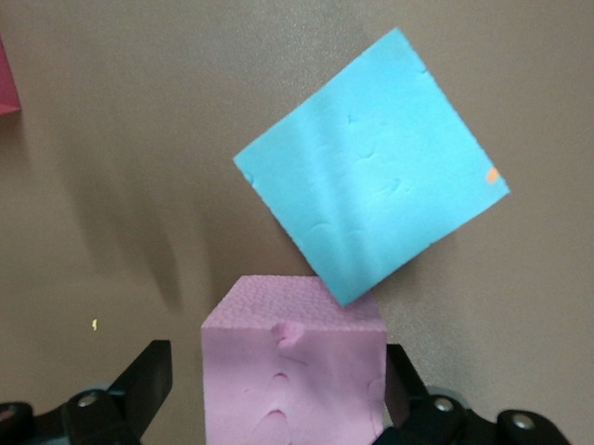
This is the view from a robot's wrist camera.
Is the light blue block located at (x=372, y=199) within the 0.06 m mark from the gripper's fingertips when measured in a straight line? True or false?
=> false
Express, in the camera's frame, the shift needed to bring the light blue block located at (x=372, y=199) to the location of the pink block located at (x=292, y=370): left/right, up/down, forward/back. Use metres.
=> 0.024 m left, then 0.053 m down, then 0.003 m forward
